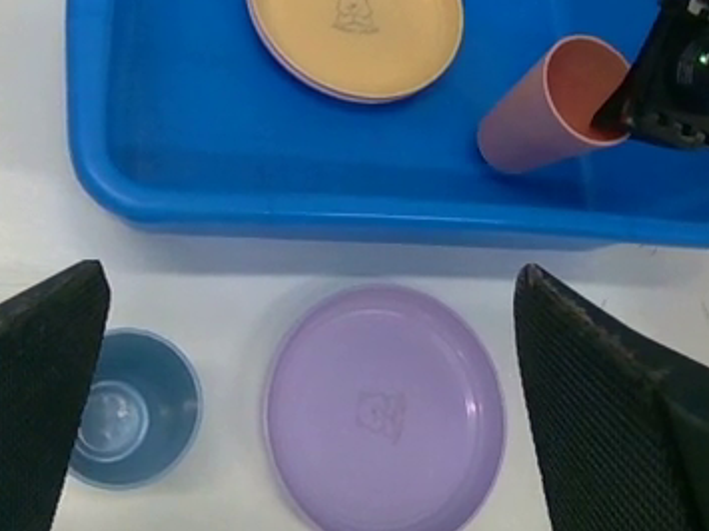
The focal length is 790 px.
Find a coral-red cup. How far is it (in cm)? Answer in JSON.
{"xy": [550, 104], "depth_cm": 58.9}
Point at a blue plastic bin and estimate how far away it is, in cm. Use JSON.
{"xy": [158, 0], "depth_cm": 67.0}
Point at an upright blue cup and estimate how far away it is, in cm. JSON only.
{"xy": [132, 406], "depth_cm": 51.4}
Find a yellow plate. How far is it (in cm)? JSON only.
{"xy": [354, 0], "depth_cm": 72.1}
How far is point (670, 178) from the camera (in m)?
0.67
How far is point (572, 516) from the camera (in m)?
0.11
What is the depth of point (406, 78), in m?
0.70
